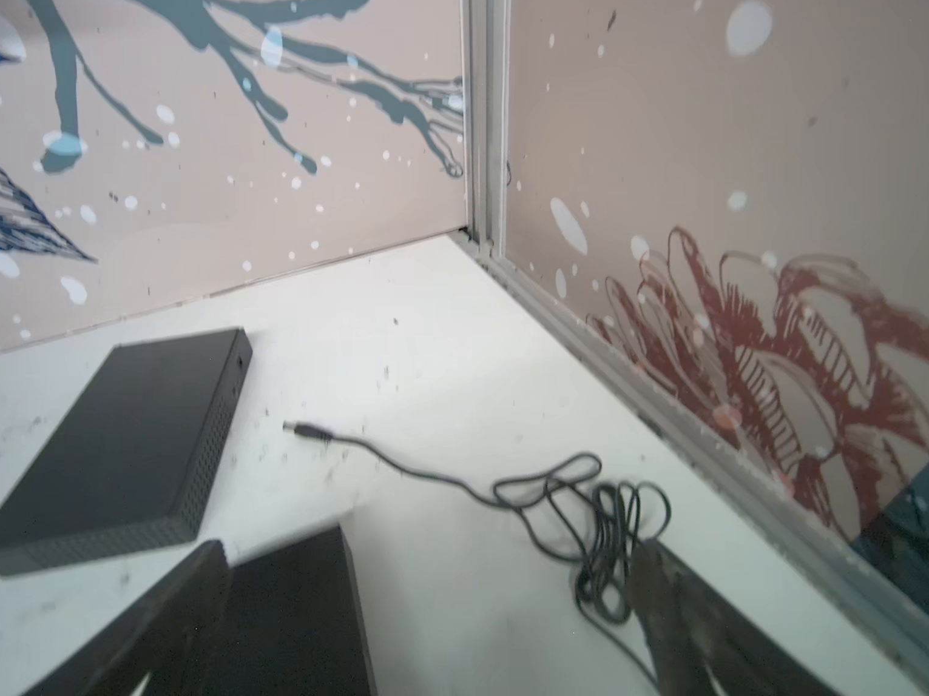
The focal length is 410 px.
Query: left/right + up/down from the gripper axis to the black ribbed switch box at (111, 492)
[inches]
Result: 6.9 left, 3.5 down
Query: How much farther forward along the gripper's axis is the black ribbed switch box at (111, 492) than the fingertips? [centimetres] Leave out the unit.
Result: 10.2
